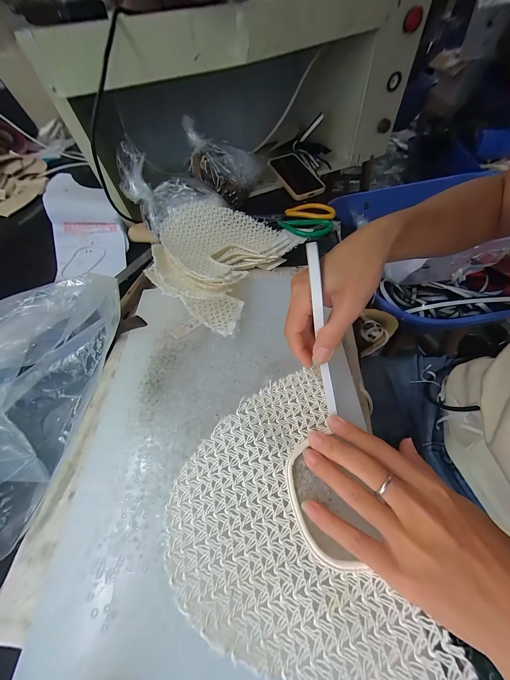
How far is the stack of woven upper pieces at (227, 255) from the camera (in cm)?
36.0
